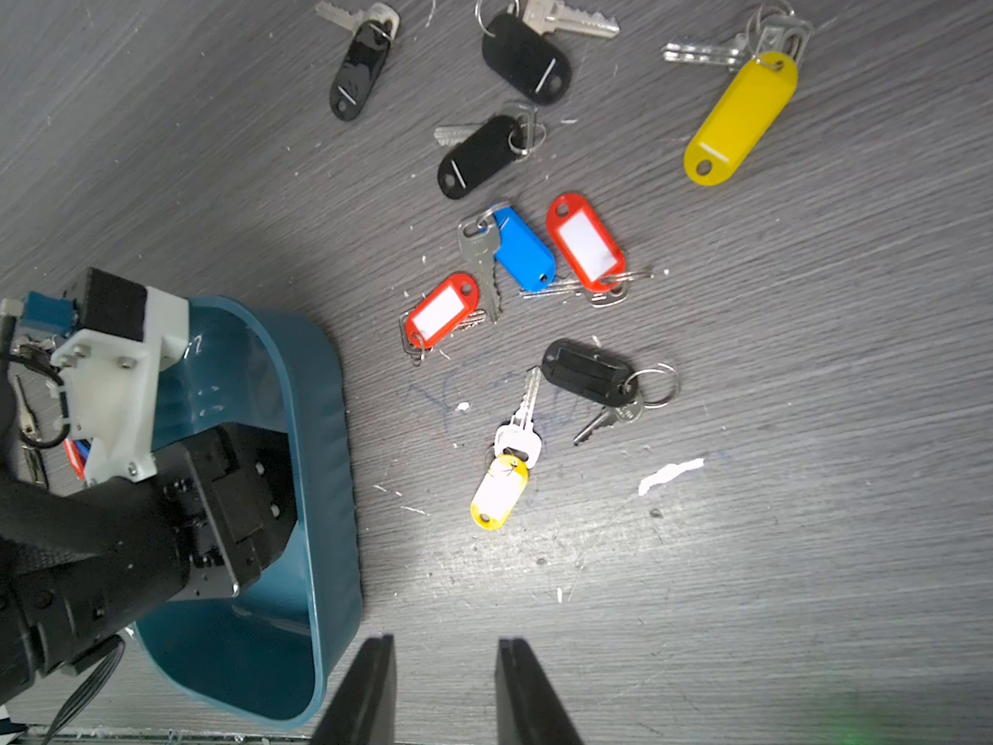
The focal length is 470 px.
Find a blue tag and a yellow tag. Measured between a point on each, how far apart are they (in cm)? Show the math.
Blue tag: pixel (522, 254), depth ≈ 24.0 cm
Yellow tag: pixel (756, 97), depth ≈ 19.1 cm
Gap across the image ≈ 10.0 cm
Depth gap = 24.0 - 19.1 = 4.9 cm
Distance = sqrt(gap across the image^2 + depth gap^2) = sqrt(10.0^2 + 4.9^2) = 11.1 cm
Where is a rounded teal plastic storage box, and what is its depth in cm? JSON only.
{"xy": [251, 649], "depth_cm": 34.6}
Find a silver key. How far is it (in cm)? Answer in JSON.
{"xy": [545, 12], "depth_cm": 22.1}
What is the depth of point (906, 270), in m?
0.188
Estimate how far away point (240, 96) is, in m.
0.298
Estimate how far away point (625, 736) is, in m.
0.276
